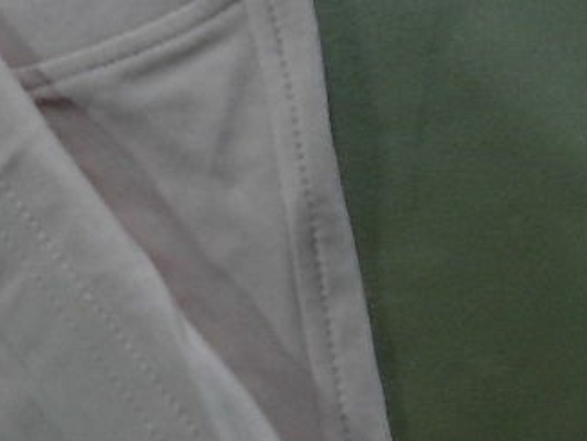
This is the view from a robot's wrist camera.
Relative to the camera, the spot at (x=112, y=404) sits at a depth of 0.15 m.
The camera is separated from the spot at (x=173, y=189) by 0.15 m.
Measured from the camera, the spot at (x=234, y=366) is 0.15 m away.
